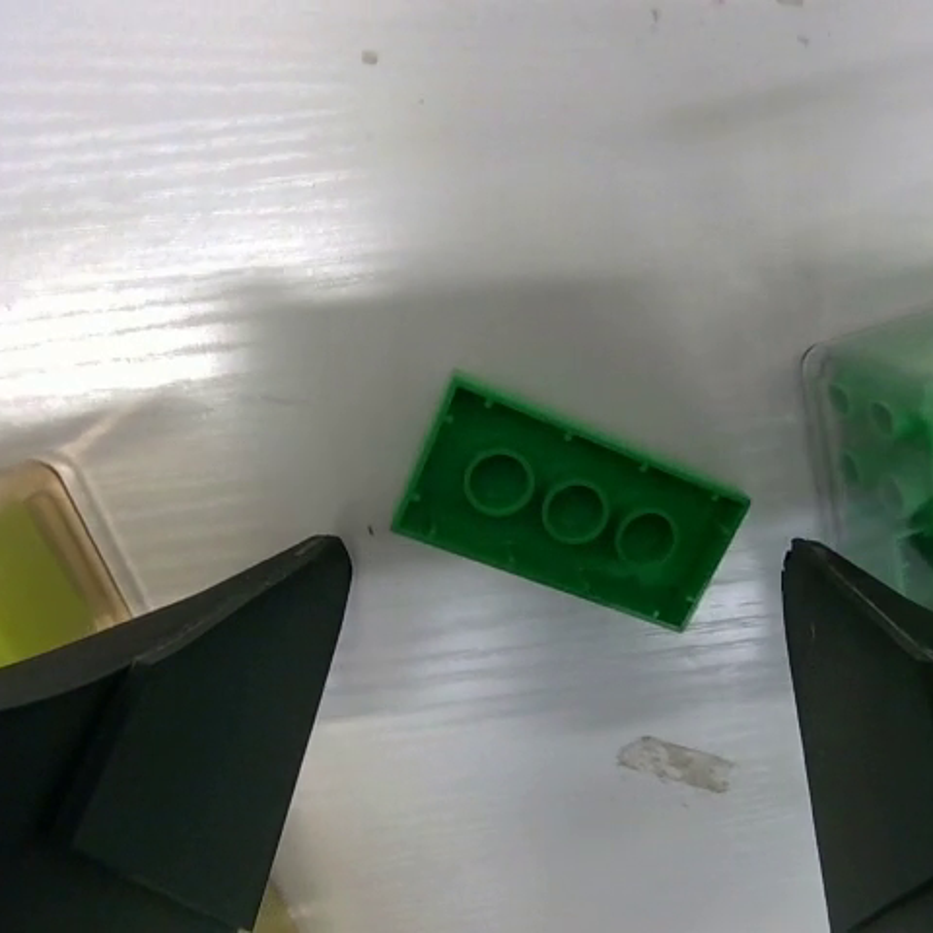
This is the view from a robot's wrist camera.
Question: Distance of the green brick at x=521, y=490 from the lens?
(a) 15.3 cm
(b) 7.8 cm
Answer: a

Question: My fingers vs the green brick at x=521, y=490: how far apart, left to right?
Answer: Left: 0.6 cm

